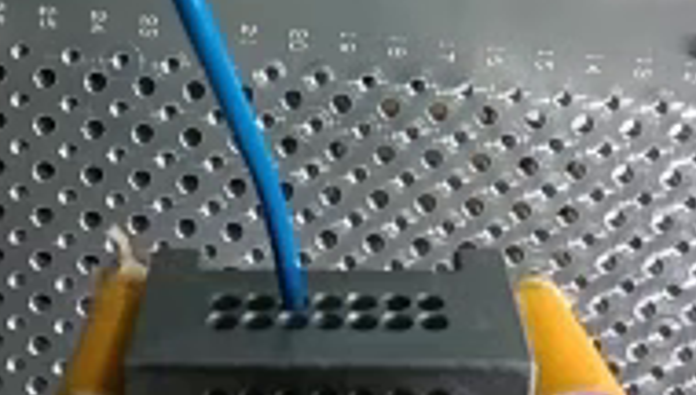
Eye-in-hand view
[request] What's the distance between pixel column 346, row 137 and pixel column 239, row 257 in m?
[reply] Around 0.070 m.
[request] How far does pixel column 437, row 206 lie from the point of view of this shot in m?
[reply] Around 0.465 m.
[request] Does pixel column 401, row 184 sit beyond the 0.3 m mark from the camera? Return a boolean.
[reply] True
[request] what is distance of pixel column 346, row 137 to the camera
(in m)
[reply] Around 0.453 m.
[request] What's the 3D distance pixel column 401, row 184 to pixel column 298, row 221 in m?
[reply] Around 0.046 m.
